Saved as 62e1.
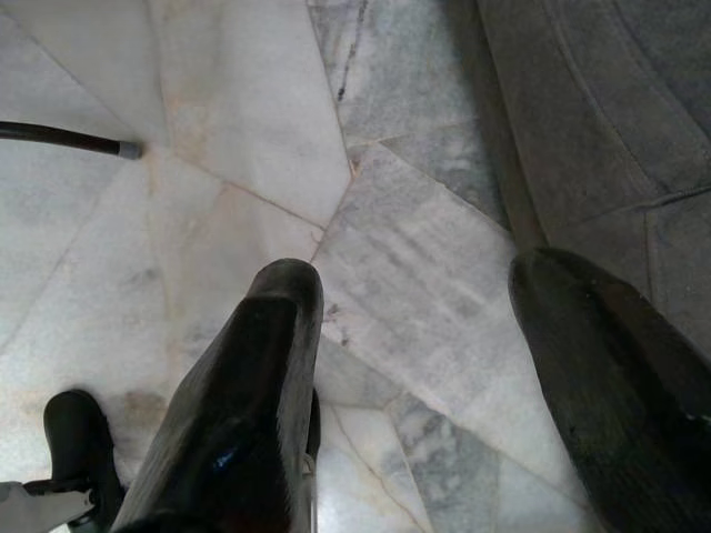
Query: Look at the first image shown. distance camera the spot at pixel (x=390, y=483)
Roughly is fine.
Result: 25 inches
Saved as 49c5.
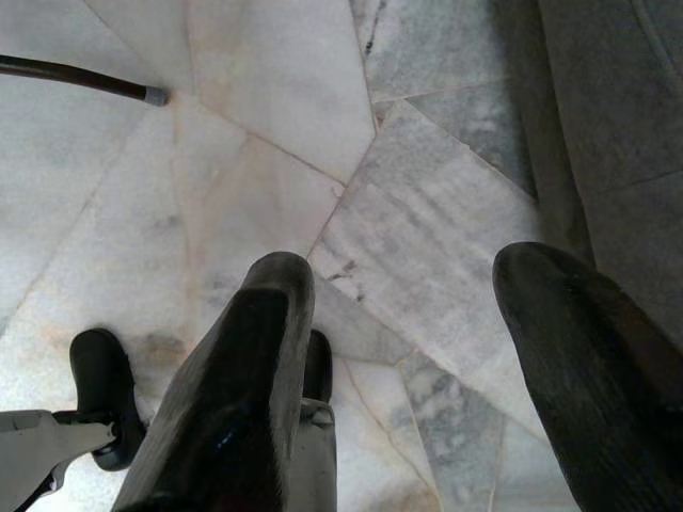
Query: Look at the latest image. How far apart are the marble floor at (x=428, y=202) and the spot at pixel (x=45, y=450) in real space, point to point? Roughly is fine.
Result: 22 inches
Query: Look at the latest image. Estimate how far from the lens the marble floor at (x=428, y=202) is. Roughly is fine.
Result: 26 inches
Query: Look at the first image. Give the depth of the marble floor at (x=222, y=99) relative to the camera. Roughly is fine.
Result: 27 inches
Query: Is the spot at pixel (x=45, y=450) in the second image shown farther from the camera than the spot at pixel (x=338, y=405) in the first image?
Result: no
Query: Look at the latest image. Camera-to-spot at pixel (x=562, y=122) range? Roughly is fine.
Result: 17 inches
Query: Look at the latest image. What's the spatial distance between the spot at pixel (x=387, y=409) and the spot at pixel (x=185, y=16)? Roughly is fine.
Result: 26 inches
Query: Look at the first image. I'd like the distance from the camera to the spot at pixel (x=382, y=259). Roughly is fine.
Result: 27 inches
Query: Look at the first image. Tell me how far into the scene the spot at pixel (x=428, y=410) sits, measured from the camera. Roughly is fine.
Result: 26 inches
